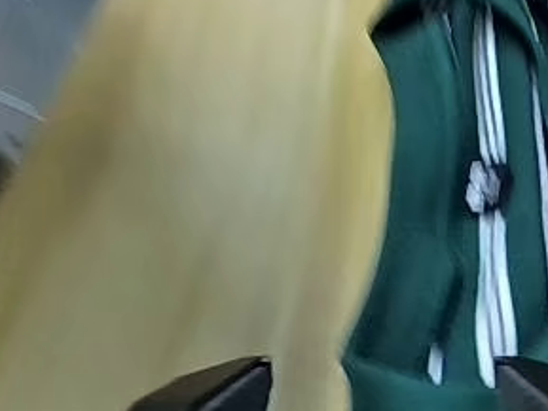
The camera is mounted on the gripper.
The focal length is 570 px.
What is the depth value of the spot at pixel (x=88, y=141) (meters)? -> about 0.25 m
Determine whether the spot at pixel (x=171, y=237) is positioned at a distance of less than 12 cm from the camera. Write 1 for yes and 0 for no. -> 0
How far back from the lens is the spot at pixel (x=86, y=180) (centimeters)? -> about 23 cm
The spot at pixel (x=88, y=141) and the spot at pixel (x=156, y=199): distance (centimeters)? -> about 4 cm
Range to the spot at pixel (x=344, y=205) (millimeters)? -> about 202 mm
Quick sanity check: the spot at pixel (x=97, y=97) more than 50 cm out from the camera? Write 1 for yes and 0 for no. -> 0
